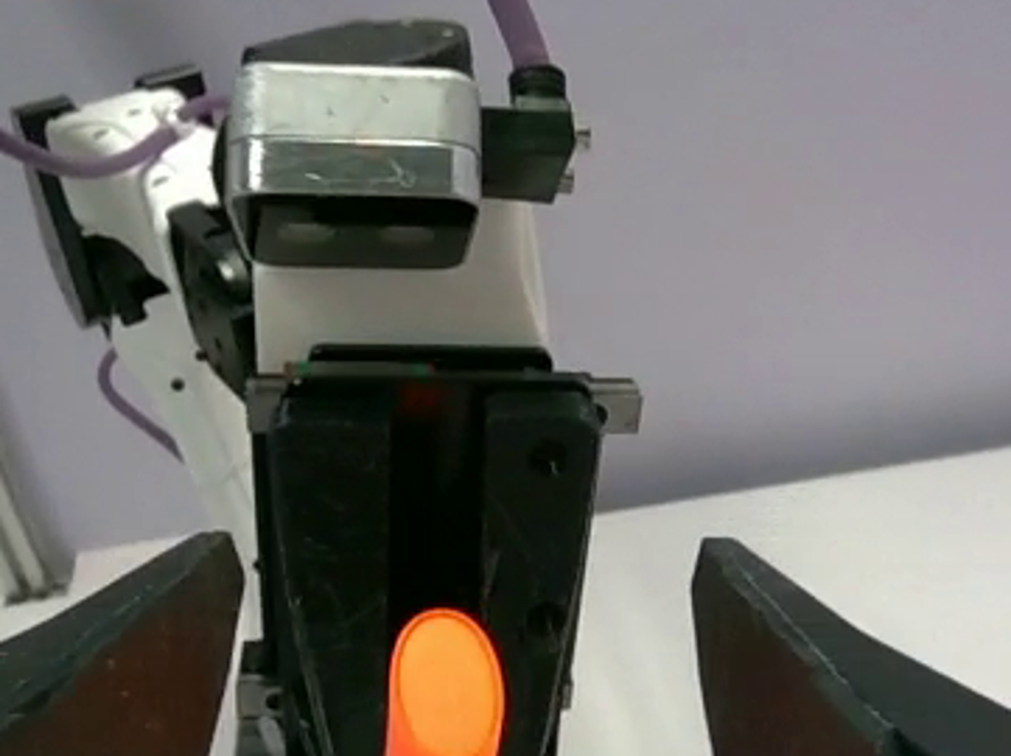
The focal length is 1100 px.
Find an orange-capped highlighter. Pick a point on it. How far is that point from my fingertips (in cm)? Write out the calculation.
Where the fingertips would meet: at (460, 562), depth ≈ 14.9 cm
Orange-capped highlighter: at (443, 723), depth ≈ 15.1 cm
Forward = object depth − fingertip depth = 15.1 − 14.9 = 0.2 cm
Right of the fingertips ≈ -0.2 cm
Down from the fingertips ≈ 2.3 cm
Total distance = √(forward² + right² + down²) = √(0.2² + (-0.2)² + 2.3²) = 2.3 cm
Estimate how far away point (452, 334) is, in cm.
22.4
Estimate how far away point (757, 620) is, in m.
0.110
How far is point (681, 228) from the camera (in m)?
0.803
